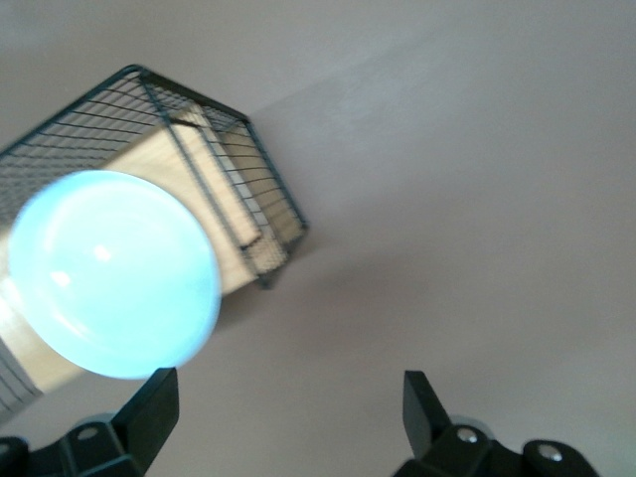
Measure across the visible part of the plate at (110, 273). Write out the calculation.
Real size ≈ 16.2 cm
Opposite edges: (22, 309), (206, 238)
Apparent size = √((206 - 22)² + (309 - 238)²) = 197 px
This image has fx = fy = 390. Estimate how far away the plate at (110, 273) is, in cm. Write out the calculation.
Distance from the camera = focal length · real size / apparent size = 390 · 16.2 / 197 = 32.1 cm
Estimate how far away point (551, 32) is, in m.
0.402
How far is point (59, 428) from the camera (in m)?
0.559
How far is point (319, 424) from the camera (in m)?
0.515
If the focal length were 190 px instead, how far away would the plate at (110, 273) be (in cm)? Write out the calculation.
Distance from the camera = focal length · real size / apparent size = 190 · 16.2 / 197 = 15.6 cm
